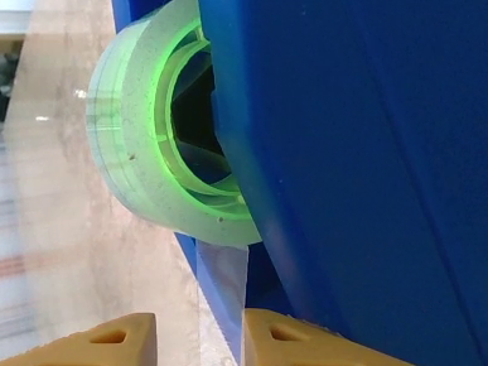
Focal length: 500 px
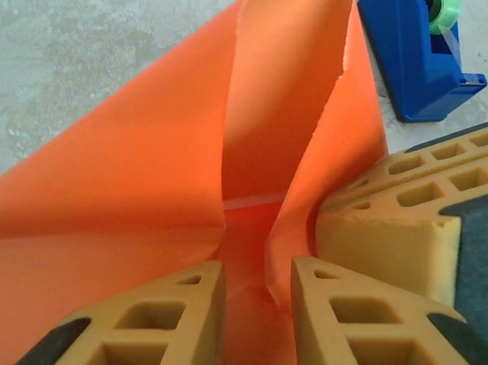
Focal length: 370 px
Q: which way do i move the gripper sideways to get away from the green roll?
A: left
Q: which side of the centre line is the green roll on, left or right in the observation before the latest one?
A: left
